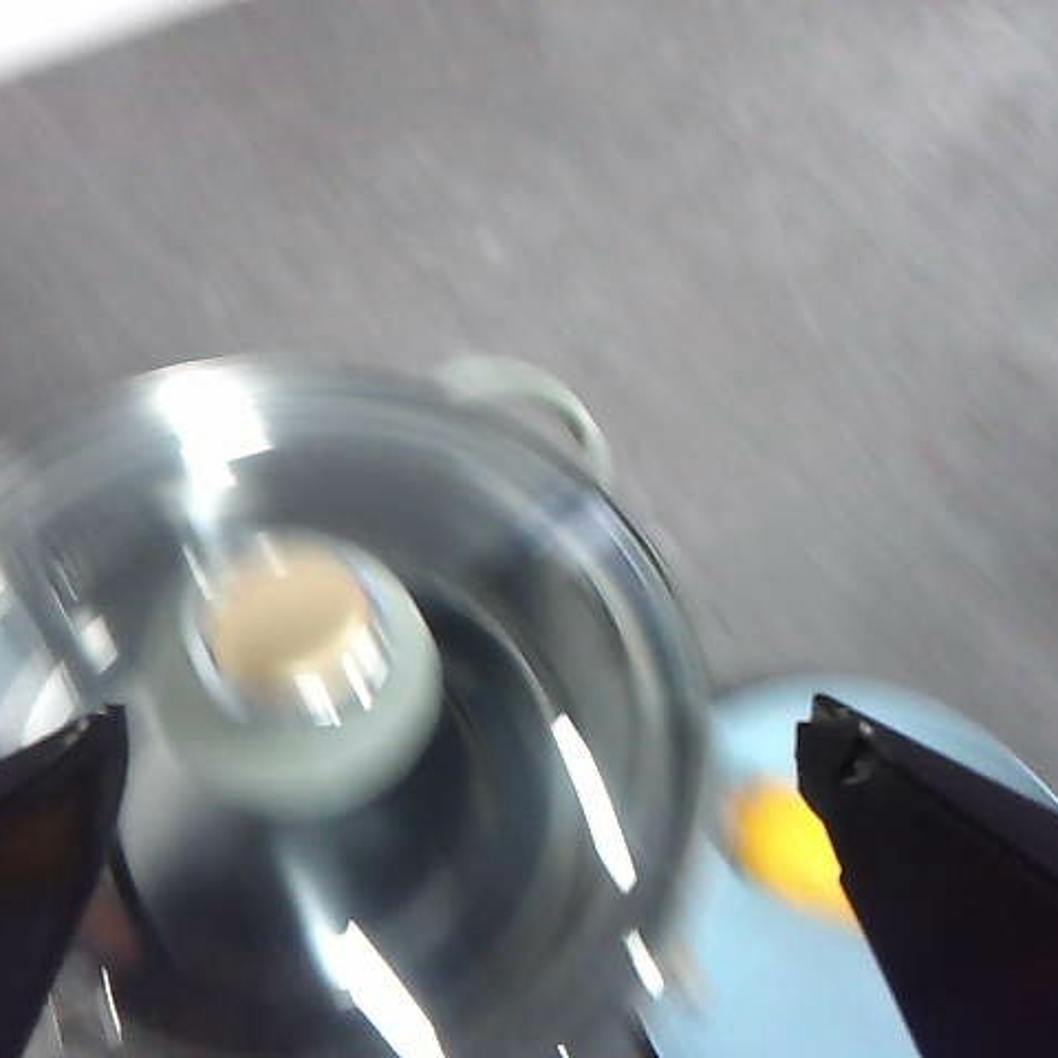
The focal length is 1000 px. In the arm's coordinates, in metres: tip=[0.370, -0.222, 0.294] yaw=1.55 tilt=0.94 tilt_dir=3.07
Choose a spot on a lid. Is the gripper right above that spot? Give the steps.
Lid: pixel (391, 644)
Where the gripper would land: (412, 1022)
Error right in the picture ≈ -0.012 m
Error up in the picture ≈ 0.065 m
Picture right, in the arm's axes = (cos(yaw), sin(yaw)) = (cos(1.55), sin(1.55)) = (0.021, 1.000)
Picture up, in the arm's axes = (-sin(yaw), cos(yaw)) = (-1.000, 0.021)
Move = error right × picture right + error up × picture up = -0.012 × (0.021, 1.000) + 0.065 × (-1.000, 0.021) = (-0.065, -0.011) m
Goal = tip + move = (0.370, -0.222) + (-0.065, -0.011) = (0.305, -0.233) m
Distance to move = √((-0.065)² + (-0.011)²) = 0.066 m
Lined up (within 0.02 m)? 0.066 ≥ 0.02, so no
